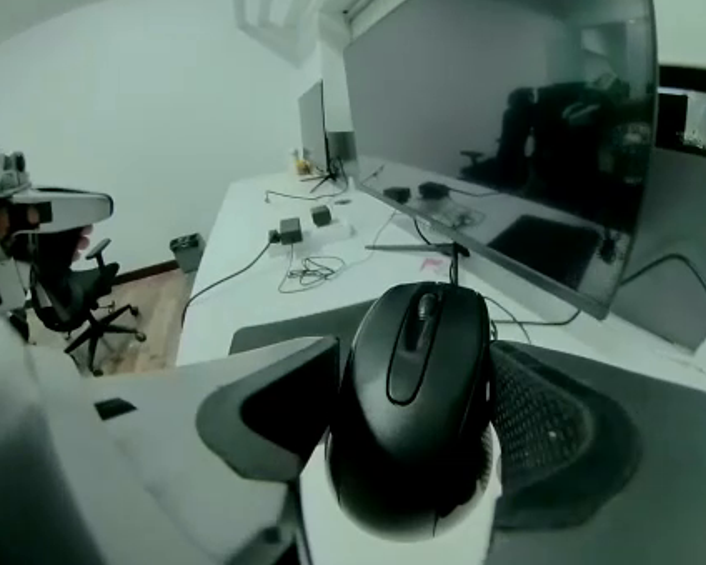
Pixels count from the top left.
Say the depth of the spot at (233,309). I need it in cm. Digits only.
Answer: 47.6
nearer the camera? the spot at (413,222) or the spot at (525,145)
Answer: spot at (525,145)
Compute the norm of the vector from the spot at (585,22) to the spot at (233,309). I need it in cm. Digits only.
Answer: 60.8
Depth ordering question: the spot at (610,75) in front of the spot at (353,187) relative to the camera?
Answer: yes
Is the camera more than 130 cm away from the spot at (232,127)?
Answer: yes
What depth does the camera see the spot at (585,22) at? I need it in cm. Digits only.
Answer: 6.9
In the actual world, the spot at (232,127) is how far from the spot at (413,222)? I need it in cm. Digits only.
Answer: 210.9
